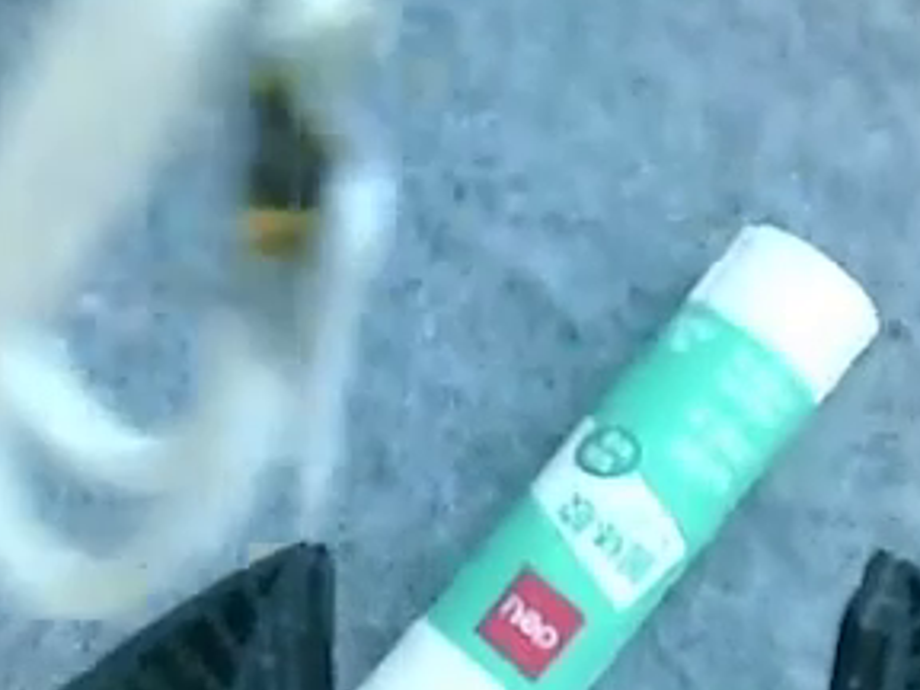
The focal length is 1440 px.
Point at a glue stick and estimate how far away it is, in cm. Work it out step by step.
Pixel: (611, 541)
Edge pixels: (521, 495), (656, 602)
Apparent size = sqrt((656 - 521)**2 + (602 - 495)**2) = 172 px
Real size ~ 1.9 cm
Distance = focal length * real size / apparent size = 1440 * 1.9 / 172 = 15.9 cm
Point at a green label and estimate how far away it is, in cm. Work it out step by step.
Pixel: (666, 461)
Edge pixels: (490, 673), (759, 344)
Apparent size = sqrt((759 - 490)**2 + (673 - 344)**2) = 425 px
Real size ~ 4.7 cm
Distance = focal length * real size / apparent size = 1440 * 4.7 / 425 = 15.9 cm
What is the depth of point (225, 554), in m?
0.180
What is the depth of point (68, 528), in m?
0.185
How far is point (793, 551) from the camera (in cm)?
17.0
